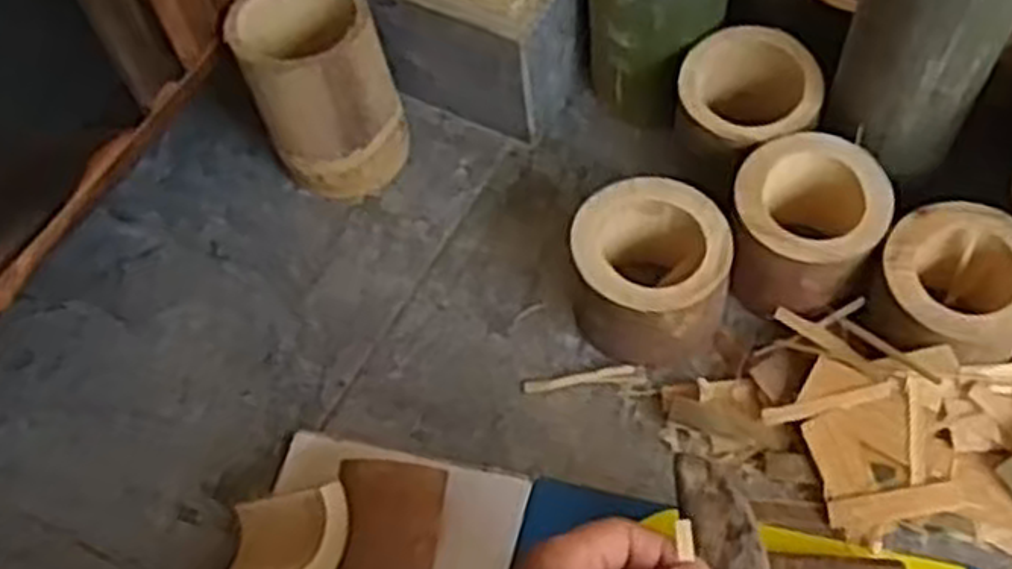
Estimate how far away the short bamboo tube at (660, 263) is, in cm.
66.7
